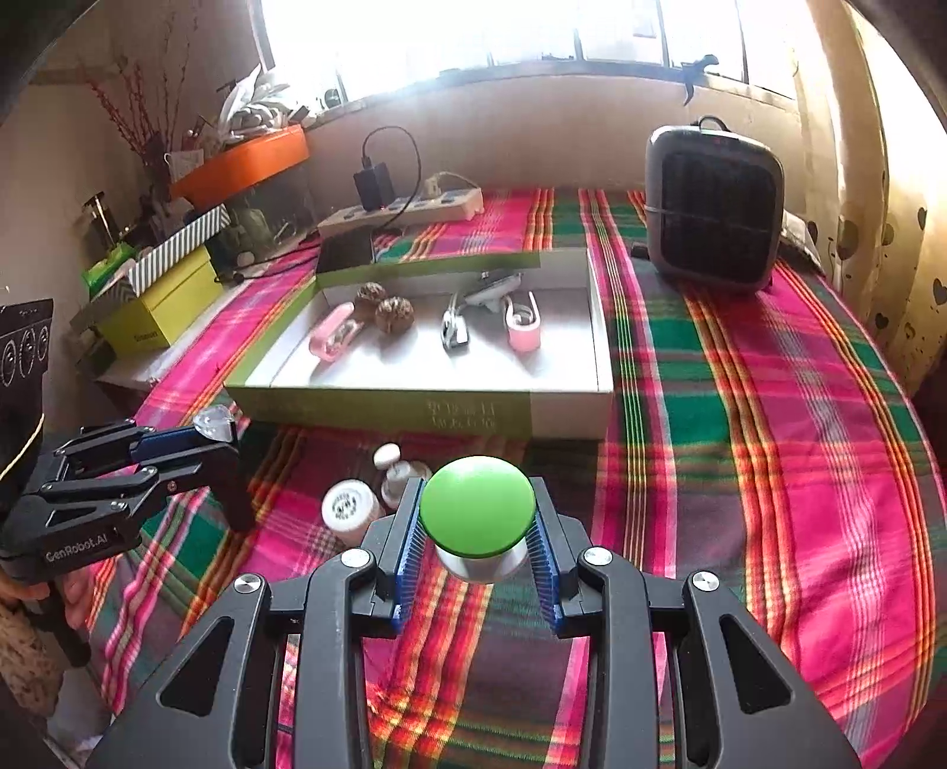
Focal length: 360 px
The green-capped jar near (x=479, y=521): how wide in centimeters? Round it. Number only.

3

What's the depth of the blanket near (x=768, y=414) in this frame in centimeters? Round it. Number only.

16

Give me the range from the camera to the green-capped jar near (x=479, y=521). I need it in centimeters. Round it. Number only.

10

